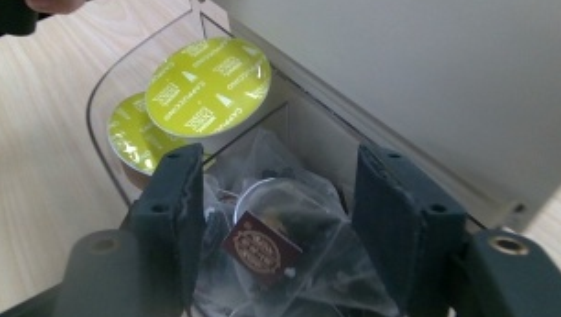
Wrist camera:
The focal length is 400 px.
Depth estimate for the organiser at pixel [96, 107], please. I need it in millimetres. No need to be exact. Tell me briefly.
Estimated at 172 mm.

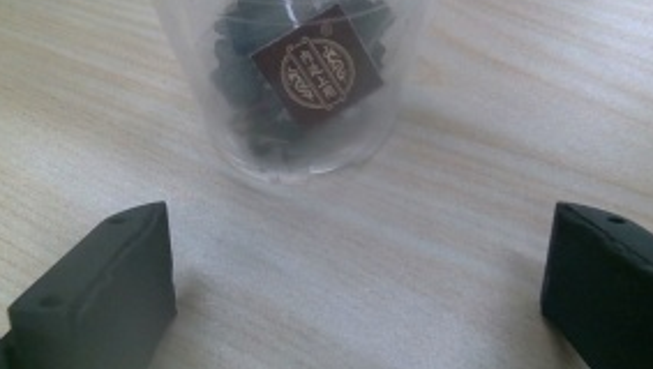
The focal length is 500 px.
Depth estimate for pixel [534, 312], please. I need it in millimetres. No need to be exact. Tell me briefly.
Estimated at 105 mm.

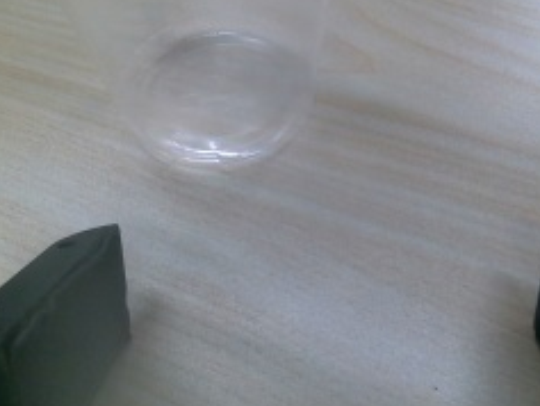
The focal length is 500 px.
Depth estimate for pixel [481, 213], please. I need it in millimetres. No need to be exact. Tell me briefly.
Estimated at 115 mm.

